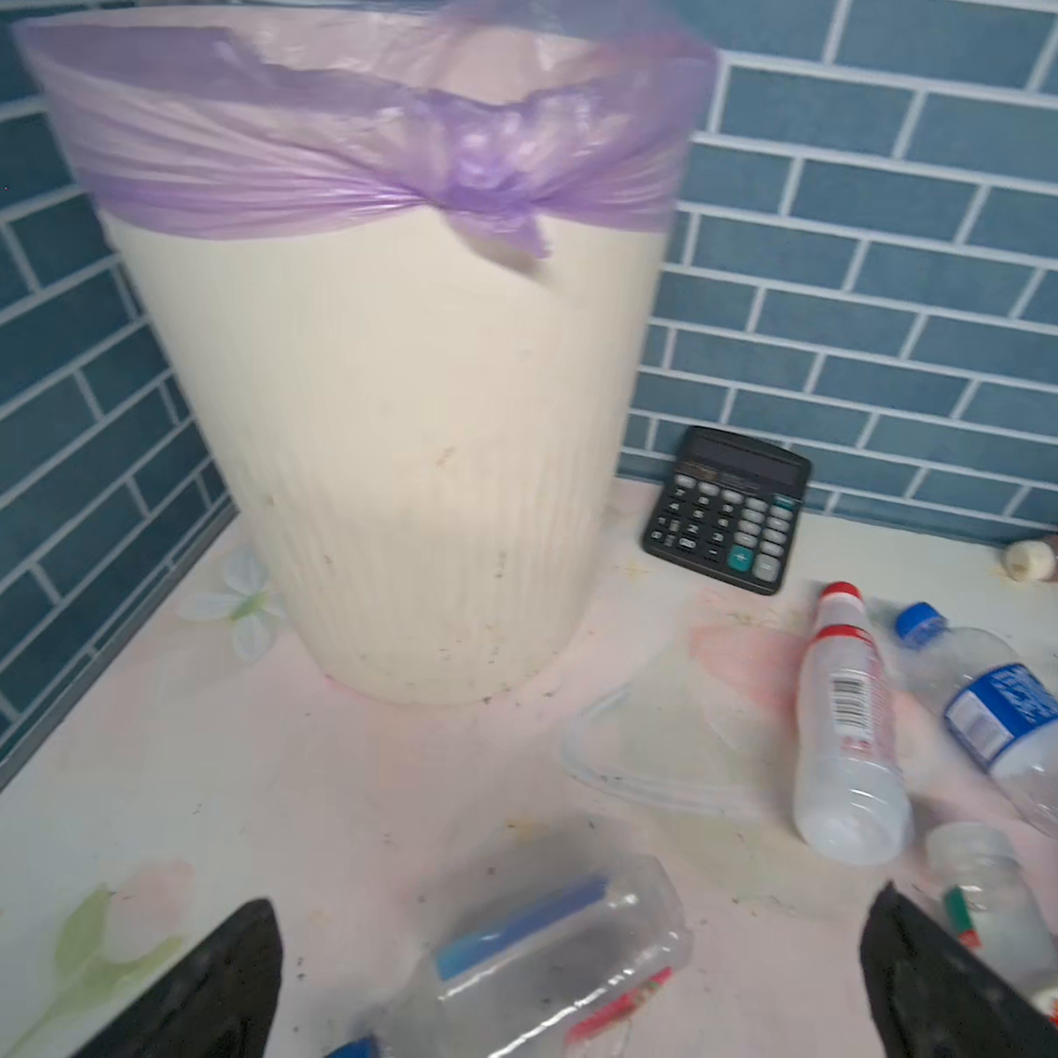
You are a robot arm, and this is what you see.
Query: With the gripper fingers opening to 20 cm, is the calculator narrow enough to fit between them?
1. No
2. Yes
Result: 2. Yes
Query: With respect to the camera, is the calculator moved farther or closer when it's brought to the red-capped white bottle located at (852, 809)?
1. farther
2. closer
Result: 2. closer
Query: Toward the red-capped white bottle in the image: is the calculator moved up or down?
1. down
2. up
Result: 1. down
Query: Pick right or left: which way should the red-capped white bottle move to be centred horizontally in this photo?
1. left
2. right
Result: 1. left
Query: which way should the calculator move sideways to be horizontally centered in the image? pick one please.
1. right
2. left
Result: 2. left
